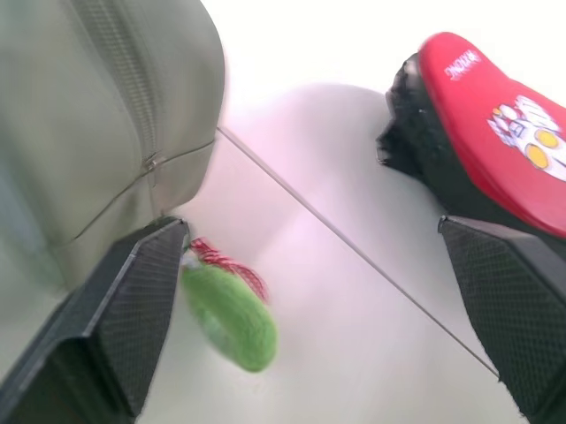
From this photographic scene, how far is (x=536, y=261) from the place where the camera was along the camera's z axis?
0.067 metres

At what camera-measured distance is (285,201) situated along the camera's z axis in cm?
25.3

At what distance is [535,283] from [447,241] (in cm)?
3.6

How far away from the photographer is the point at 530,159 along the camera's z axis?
239 millimetres

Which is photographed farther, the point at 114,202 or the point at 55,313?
the point at 114,202

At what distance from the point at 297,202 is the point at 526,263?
0.193m

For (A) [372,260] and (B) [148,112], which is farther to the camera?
(A) [372,260]

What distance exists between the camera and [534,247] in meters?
0.071

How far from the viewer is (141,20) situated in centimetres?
10.0

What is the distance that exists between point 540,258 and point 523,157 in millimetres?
212

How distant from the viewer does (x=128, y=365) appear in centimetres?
6.4

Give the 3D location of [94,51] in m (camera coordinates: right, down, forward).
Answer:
(-0.050, -0.044, 0.095)

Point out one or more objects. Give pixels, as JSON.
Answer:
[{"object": "keychain", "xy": [231, 314]}]

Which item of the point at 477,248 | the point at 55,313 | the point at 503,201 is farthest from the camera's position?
the point at 503,201

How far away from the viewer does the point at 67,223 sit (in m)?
0.101

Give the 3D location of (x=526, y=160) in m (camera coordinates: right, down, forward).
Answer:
(0.171, -0.035, 0.237)

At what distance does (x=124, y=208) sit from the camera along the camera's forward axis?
0.384 ft
